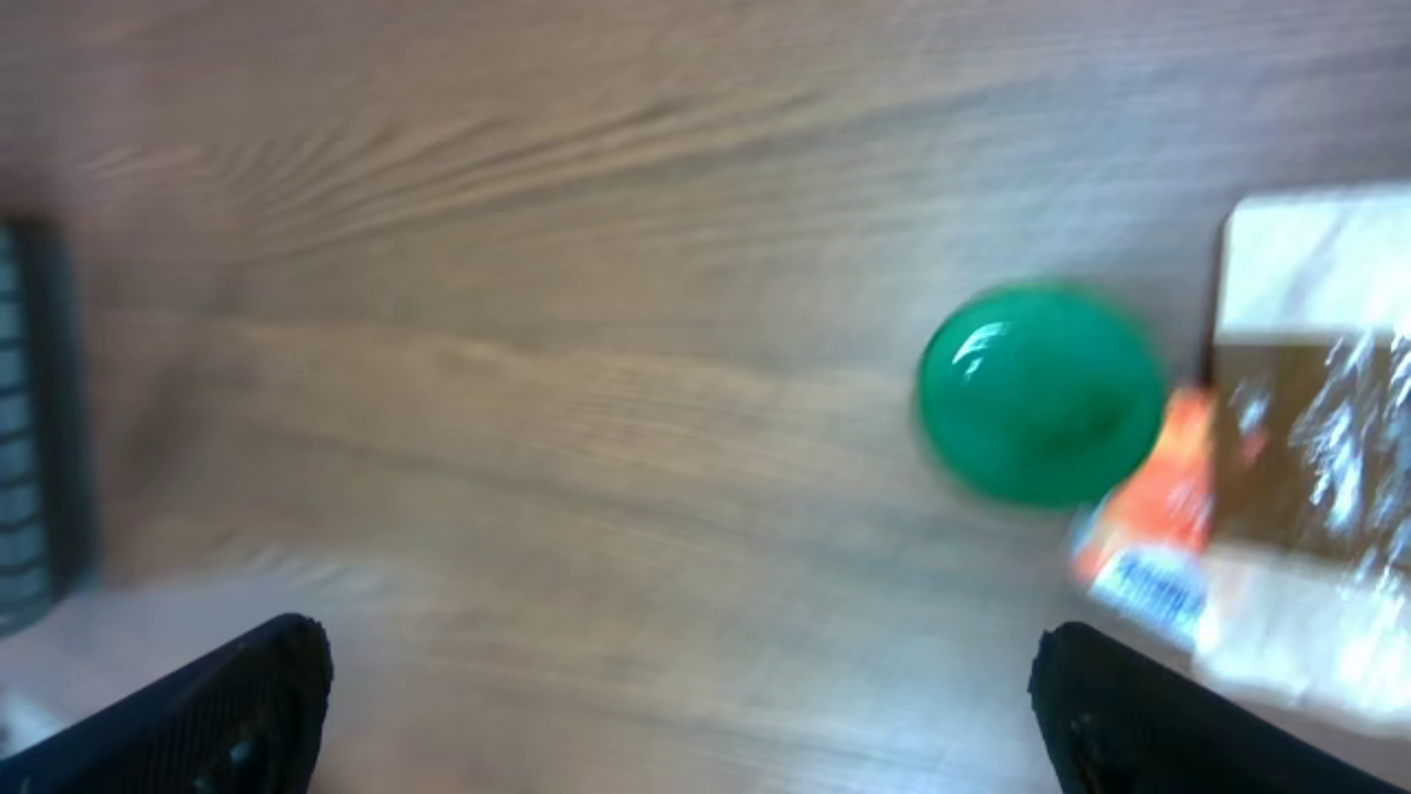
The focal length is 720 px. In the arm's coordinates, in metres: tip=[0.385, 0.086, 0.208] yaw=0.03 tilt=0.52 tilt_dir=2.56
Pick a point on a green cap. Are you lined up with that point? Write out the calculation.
Green cap: at (1041, 389)
Spot straight below the gripper: (930, 411)
Gap right in the picture ≈ 0.040 m
Gap up in the picture ≈ 0.022 m
Picture right, in the arm's axes = (cos(yaw), sin(yaw)) = (cos(0.03), sin(0.03)) = (1.000, 0.030)
Picture up, in the arm's axes = (-sin(yaw), cos(yaw)) = (-0.030, 1.000)
Move = gap right × picture right + gap up × picture up = 0.040 × (1.000, 0.030) + 0.022 × (-0.030, 1.000) = (0.039, 0.023) m
Goal = tip + move = (0.385, 0.086) + (0.039, 0.023) = (0.424, 0.109) m
Length of the move = √(0.039² + 0.023²) = 0.045 m
Lined up (within 0.02 m)? 0.045 ≥ 0.02, so no
